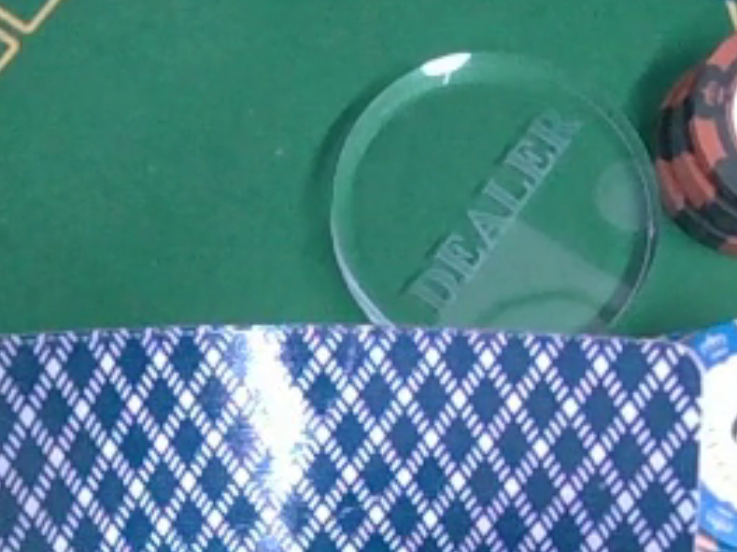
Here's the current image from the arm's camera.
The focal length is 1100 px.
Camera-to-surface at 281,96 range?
0.217 m, roughly.
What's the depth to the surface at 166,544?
The camera is 0.073 m from the surface at 166,544.
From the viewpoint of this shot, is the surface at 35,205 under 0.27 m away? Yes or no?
Yes
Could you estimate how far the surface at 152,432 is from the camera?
Around 0.074 m.
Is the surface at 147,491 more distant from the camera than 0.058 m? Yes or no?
Yes
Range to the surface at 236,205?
Approximately 0.210 m.
